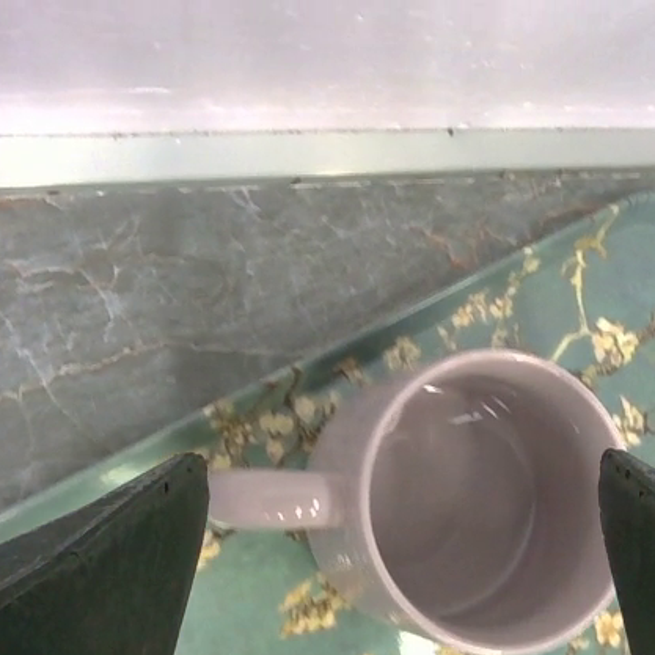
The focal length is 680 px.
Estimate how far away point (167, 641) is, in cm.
12.2
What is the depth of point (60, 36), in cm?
21.5
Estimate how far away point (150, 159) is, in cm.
27.7
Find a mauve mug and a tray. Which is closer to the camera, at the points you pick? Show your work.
Mauve mug: pixel (440, 501), depth: about 28.5 cm
Tray: pixel (625, 299), depth: about 32.6 cm
Comparison: 28.5 < 32.6
Answer: mauve mug
